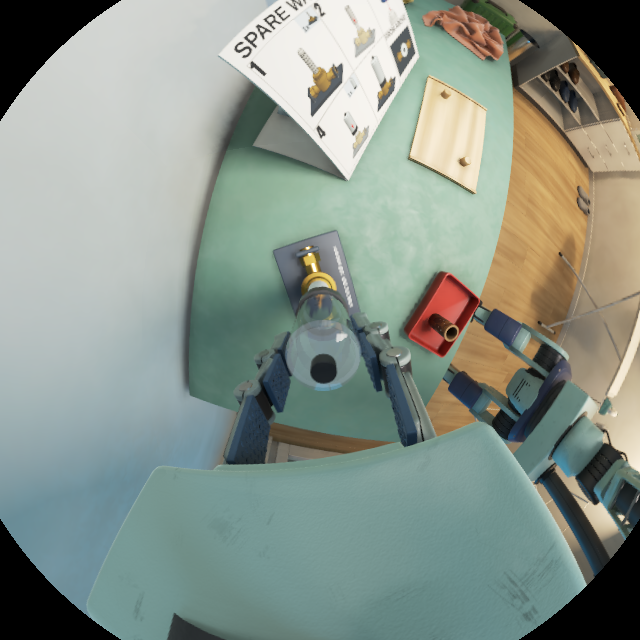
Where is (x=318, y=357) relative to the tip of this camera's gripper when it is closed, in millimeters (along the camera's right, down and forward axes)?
(-3, 2, -34)

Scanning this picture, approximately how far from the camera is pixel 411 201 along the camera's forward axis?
36.1 cm

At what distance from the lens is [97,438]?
177 mm

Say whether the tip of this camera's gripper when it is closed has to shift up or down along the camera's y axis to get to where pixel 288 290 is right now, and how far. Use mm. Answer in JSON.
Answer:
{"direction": "up", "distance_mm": 74}

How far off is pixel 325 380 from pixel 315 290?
11.9 cm

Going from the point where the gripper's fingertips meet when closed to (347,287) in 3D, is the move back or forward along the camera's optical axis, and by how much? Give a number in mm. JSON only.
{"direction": "forward", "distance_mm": 236}

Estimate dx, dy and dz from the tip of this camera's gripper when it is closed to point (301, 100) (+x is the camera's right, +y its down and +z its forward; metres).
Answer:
(-0.024, -0.273, 0.005)

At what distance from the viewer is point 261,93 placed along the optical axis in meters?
0.280

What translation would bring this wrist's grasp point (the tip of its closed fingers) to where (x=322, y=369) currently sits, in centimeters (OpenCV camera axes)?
(-0.1, 0.9, -3.8)

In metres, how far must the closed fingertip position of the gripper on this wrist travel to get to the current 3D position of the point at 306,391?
0.352

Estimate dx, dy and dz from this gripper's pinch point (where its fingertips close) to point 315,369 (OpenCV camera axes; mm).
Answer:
(-5, 9, -38)

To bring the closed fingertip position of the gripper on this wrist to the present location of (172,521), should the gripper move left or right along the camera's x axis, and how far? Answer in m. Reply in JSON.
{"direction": "left", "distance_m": 0.035}

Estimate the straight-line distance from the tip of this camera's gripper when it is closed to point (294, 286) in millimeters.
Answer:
253

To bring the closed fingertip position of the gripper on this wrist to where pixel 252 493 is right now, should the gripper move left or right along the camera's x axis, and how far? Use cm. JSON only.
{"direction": "left", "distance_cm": 1.7}

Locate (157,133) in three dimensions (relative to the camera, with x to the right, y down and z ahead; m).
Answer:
(-0.204, -0.234, 0.162)

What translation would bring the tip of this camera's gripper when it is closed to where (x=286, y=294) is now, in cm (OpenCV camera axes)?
(-6.5, -6.8, 25.0)

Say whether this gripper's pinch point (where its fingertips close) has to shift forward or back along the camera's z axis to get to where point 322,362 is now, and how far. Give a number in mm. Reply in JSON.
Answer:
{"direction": "back", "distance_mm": 39}

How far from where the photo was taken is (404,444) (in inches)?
2.60
